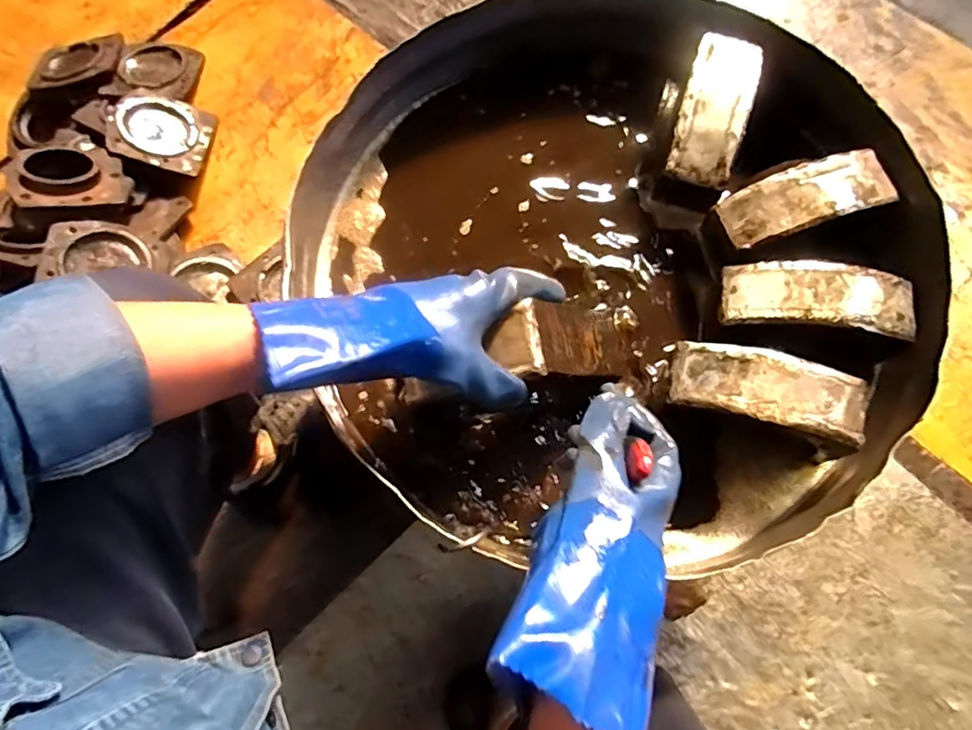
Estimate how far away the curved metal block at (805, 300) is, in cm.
48.1
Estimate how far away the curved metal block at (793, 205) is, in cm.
51.4
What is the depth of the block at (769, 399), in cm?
46.0
